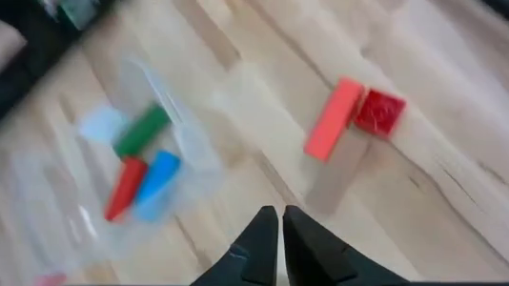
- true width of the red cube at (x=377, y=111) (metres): 0.030
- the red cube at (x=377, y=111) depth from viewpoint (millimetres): 259
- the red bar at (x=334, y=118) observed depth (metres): 0.278
